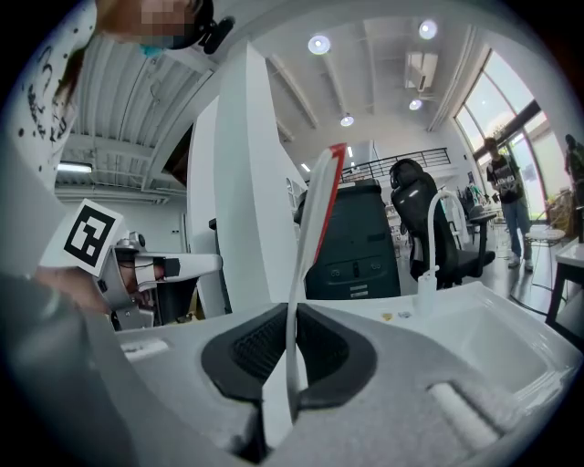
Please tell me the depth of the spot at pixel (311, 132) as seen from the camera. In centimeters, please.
527.3

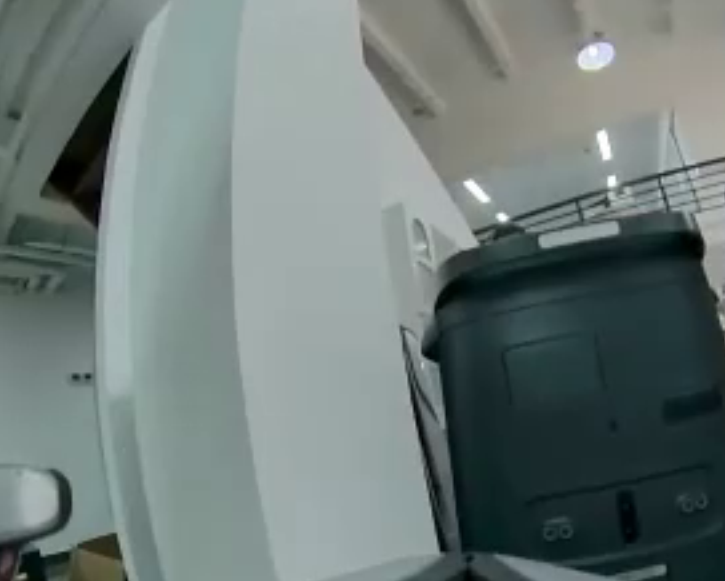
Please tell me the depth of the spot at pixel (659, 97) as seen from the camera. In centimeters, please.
464.2

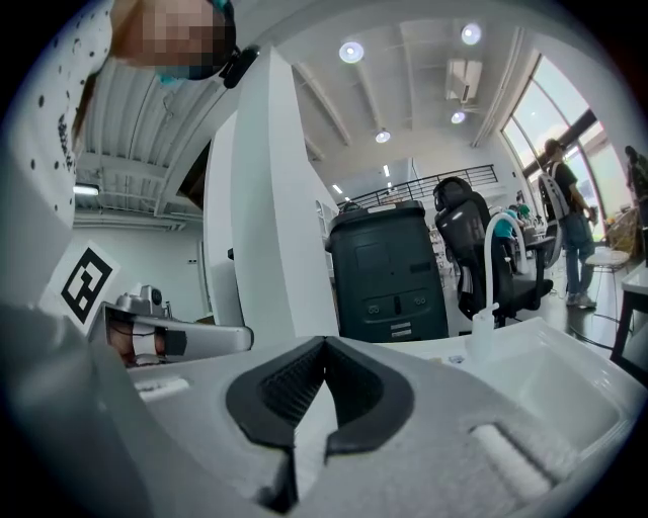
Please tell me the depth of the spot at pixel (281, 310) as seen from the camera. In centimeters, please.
35.7

